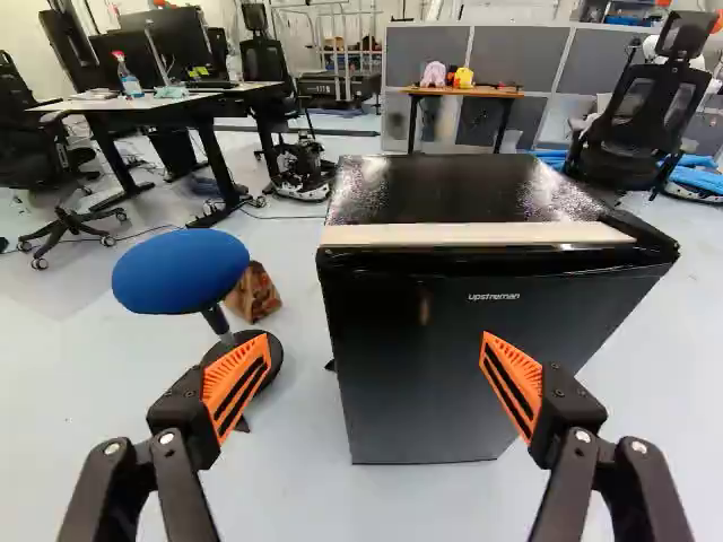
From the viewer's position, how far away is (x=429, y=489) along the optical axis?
0.792 metres

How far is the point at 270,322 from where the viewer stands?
50.37 inches

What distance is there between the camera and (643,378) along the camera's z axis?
1.039 meters

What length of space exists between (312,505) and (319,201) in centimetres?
200.2

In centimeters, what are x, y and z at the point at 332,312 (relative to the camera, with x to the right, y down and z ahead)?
(-5.6, 4.3, 38.2)

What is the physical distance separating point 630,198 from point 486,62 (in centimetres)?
174.5

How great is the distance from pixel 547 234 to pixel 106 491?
451 mm

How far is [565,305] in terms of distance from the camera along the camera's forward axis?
0.379 m

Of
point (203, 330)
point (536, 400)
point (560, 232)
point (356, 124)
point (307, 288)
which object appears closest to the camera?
point (536, 400)

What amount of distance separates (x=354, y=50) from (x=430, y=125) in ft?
11.183

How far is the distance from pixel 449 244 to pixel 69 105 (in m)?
2.224

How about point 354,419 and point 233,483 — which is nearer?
point 354,419

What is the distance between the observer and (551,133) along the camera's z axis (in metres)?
2.725

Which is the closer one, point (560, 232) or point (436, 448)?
point (560, 232)

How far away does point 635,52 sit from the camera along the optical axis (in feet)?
5.394

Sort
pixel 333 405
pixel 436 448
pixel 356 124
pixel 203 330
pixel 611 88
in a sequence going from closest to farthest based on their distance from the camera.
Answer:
pixel 436 448 → pixel 333 405 → pixel 203 330 → pixel 611 88 → pixel 356 124

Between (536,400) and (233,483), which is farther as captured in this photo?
(233,483)

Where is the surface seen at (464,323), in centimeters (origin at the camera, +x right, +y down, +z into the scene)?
(13.7, 6.2, 39.9)

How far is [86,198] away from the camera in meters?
2.391

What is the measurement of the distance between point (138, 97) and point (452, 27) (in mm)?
2479

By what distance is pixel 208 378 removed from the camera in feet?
0.429

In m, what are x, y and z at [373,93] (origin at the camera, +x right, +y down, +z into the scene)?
(0.019, -3.361, 4.791)

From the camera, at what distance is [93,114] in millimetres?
1285
